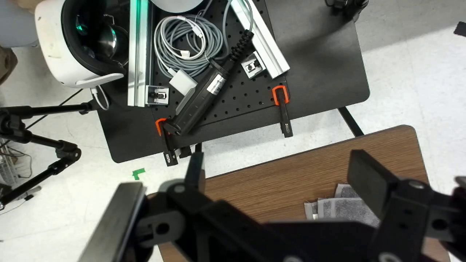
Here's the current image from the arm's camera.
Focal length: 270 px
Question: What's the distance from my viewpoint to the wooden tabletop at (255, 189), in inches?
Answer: 24.6 inches.

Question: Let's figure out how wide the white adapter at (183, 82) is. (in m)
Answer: Around 0.045 metres, I'd say.

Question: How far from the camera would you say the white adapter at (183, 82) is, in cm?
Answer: Close to 56.8 centimetres.

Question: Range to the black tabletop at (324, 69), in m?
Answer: Maybe 0.564 metres.

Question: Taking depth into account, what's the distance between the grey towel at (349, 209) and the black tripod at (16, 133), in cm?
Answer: Just about 67.3 centimetres.

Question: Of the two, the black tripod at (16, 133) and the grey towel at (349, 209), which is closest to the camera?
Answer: The nearer one is the black tripod.

